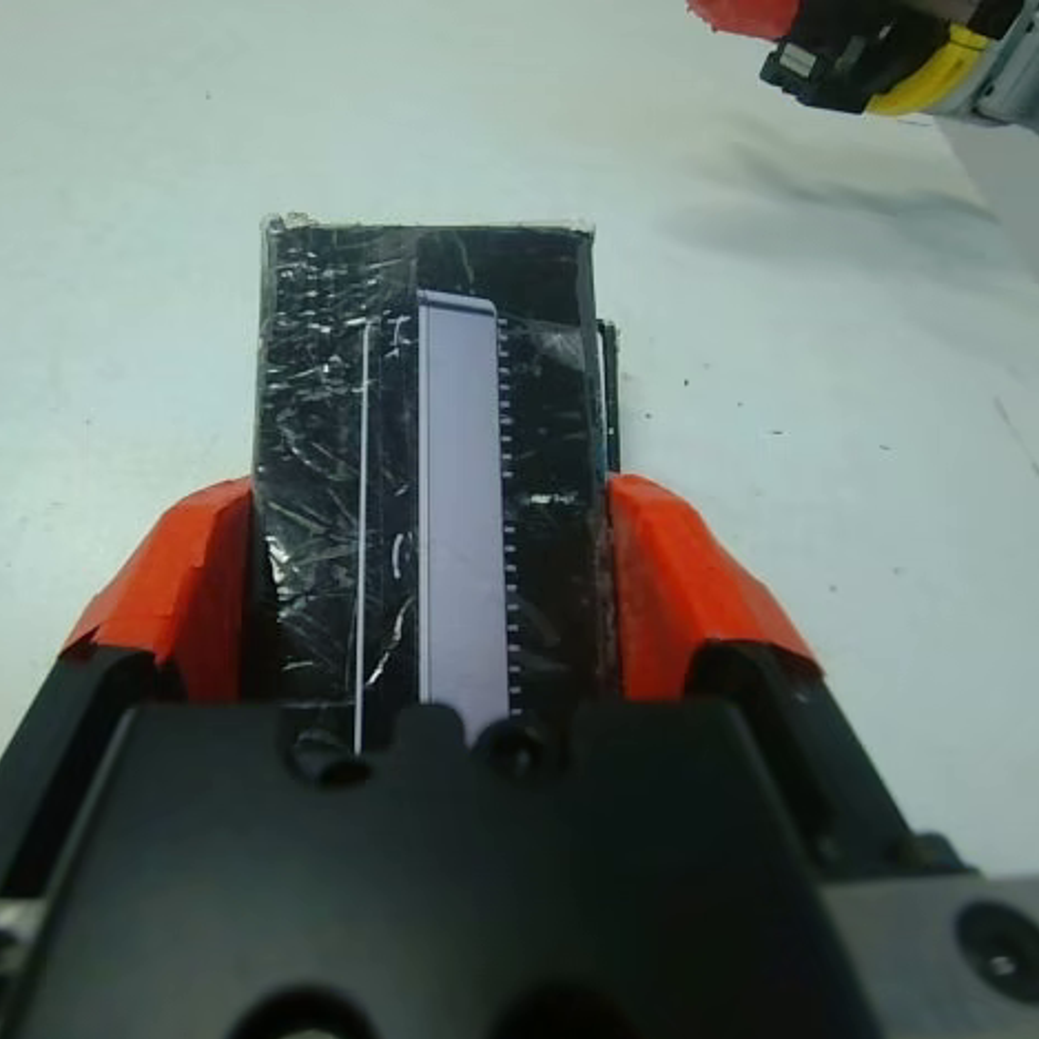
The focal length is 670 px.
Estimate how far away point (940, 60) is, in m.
0.212
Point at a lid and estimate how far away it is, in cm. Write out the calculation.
Pixel: (428, 422)
Endpoints: (253, 488), (603, 488)
Span in pixels = 603 - 253 = 350 px
Physical span ≈ 5.9 cm
Depth = focal length × physical span / span in pixels = 670 × 5.9 / 350 = 11.3 cm
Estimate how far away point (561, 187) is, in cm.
27.9
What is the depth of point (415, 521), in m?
0.109
